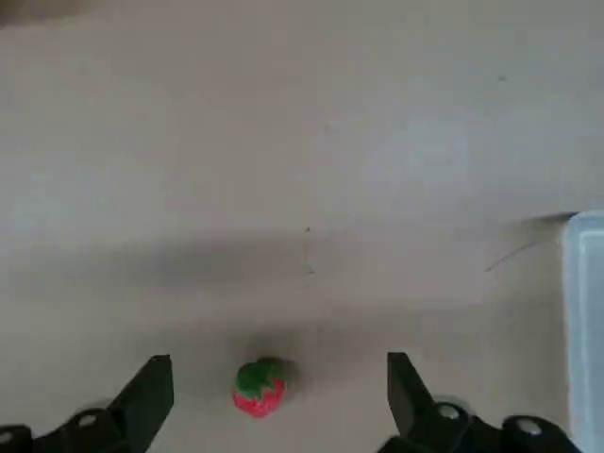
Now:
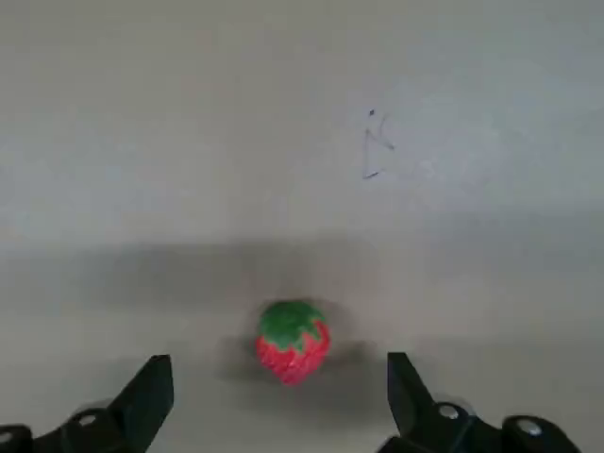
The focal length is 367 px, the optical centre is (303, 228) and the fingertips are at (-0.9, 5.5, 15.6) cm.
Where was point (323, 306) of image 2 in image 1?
[280, 364]
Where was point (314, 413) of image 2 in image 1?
[277, 438]
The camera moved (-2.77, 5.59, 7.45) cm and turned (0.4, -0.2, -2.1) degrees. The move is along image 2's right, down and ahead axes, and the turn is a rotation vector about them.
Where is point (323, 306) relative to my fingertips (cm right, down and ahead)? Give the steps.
Same point in image 1: (280, 364)
Lens distortion: small
Without the rotation = (280, 364) rotated by (-0.4, 0.2, 2.1) degrees = (276, 366)
Disparity in y = 366 - 306 = 60 px
Pixels from centre = 366 - 228 = 138 px
Depth = (focal length × move down - pixels from centre × move ahead) / disparity = (367 × 5.59 - 138 × 7.45) / 60 = (2051.53 - 1028.1) / 60 = 1023.43 / 60 = 17.1 cm
Right of the camera = (x - centre x) × depth / focal length = (323 - 303) × 17.1 / 367 = 0.9 cm
Down from the camera = (y - centre y) × depth / focal length = (306 - 228) × 17.1 / 367 = 3.6 cm
Offset = (right, down, depth) - fingertips = (0.9, 3.6, 17.1) - (-0.9, 5.5, 15.6) = (1.8, -1.9, 1.5) cm
Is that point where the fingertips would close? no
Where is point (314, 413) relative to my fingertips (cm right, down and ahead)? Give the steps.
Same point in image 1: (277, 438)
Lens distortion: small
Without the rotation = (277, 438) rotated by (-0.4, 0.2, 2.1) degrees = (270, 440)
Disparity in x = 270 - 314 = -44 px
Pixels from centre = 270 - 303 = -33 px
Depth = (focal length × move right - pixels from centre × move ahead) / disparity = (367 × (-2.77) - (-33) × 7.45) / (-44) = (-1016.59 - (-245.85)) / (-44) = -770.74 / (-44) = 17.5 cm
Right of the camera = (x - centre x) × depth / focal length = (314 - 303) × 17.5 / 367 = 0.5 cm
Down from the camera = (y - centre y) × depth / focal length = (413 - 228) × 17.5 / 367 = 8.8 cm
Offset = (right, down, depth) - fingertips = (0.5, 8.8, 17.5) - (-0.9, 5.5, 15.6) = (1.4, 3.3, 1.9) cm
Is that point where the fingertips would close? no
